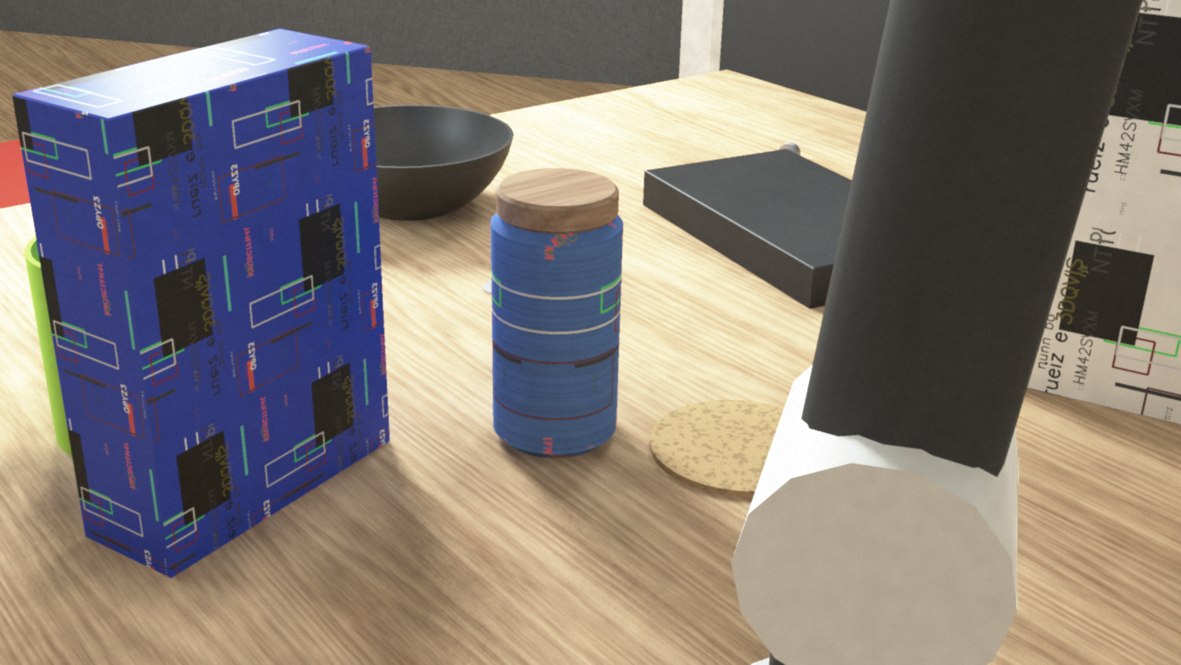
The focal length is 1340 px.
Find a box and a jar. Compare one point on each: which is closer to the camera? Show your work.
Box: pixel (210, 283), depth ≈ 60.4 cm
Jar: pixel (556, 310), depth ≈ 69.4 cm
Comparison: 60.4 < 69.4
Answer: box
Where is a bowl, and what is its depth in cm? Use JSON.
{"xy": [432, 146], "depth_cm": 114.8}
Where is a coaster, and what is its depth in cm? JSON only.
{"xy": [716, 445], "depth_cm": 74.7}
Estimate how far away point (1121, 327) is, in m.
0.78
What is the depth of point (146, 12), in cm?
458.5
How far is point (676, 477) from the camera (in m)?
0.72
